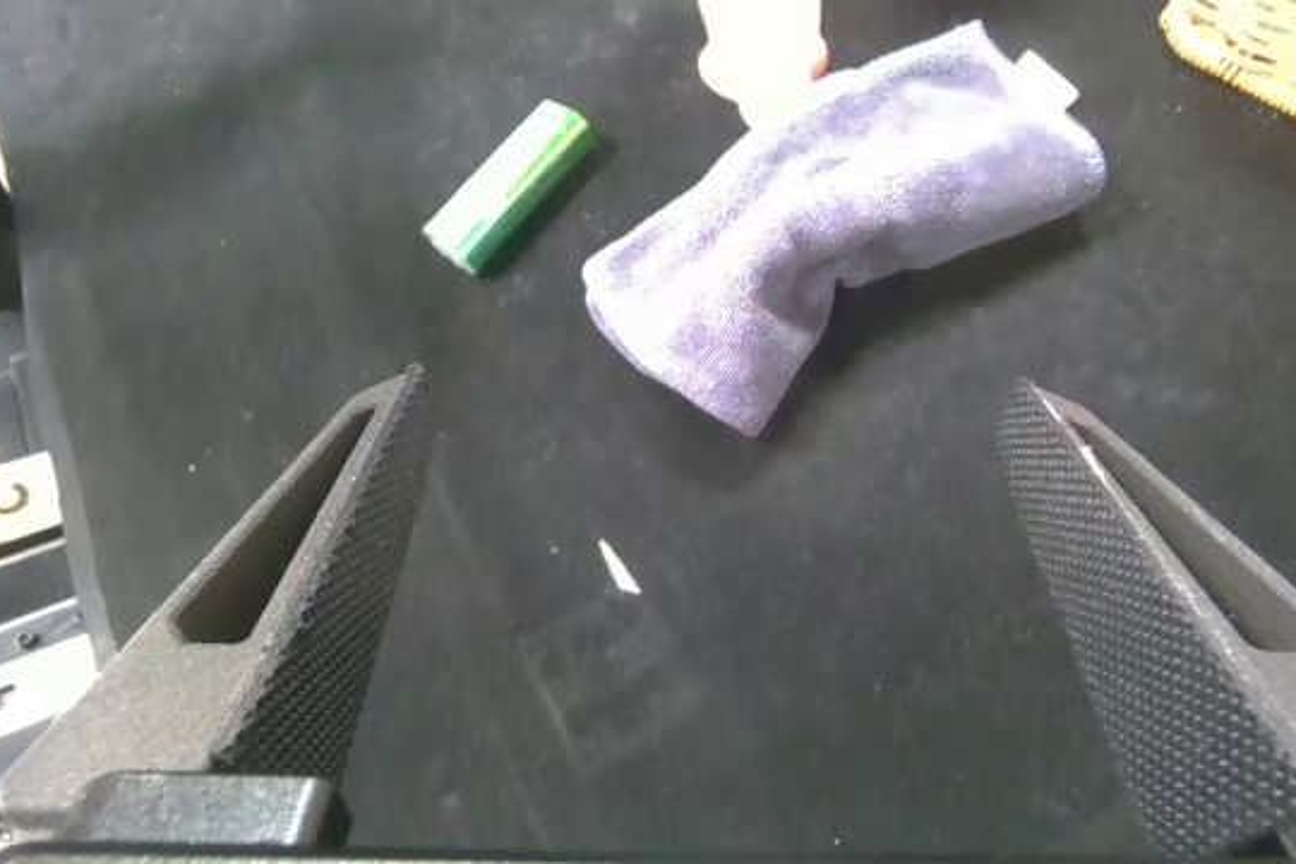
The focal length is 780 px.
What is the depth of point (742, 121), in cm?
32.9
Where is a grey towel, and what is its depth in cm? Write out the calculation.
Pixel: (927, 159)
Endpoints: (636, 364), (1031, 87)
Span in pixels = sqrt((1031 - 636)^2 + (364 - 87)^2) = 482 px
Real span: about 16.4 cm
Distance from the camera = focal length * real span / span in pixels = 780 * 16.4 / 482 = 26.5 cm
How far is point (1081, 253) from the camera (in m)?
0.263
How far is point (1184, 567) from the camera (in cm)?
8.1
